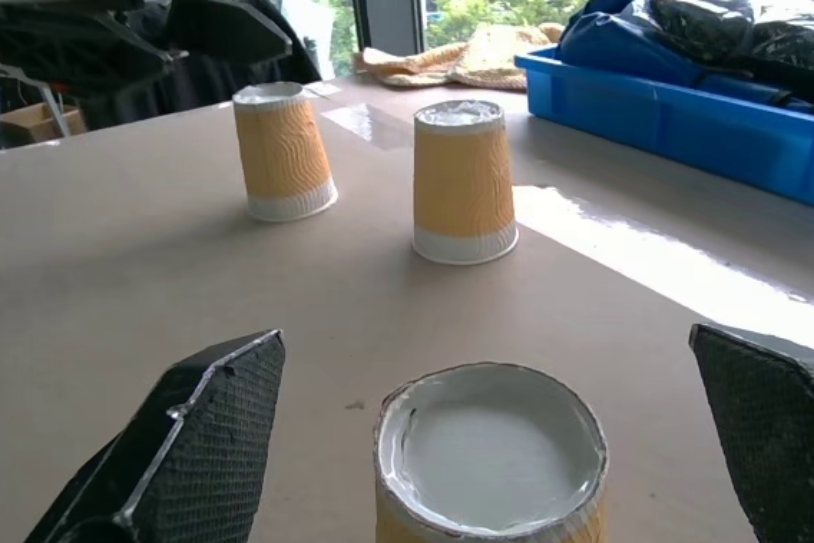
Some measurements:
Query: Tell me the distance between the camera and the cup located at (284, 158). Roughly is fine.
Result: 0.40 meters
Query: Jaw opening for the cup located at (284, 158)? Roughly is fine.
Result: 0.06 meters
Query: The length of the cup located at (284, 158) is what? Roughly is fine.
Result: 0.10 meters
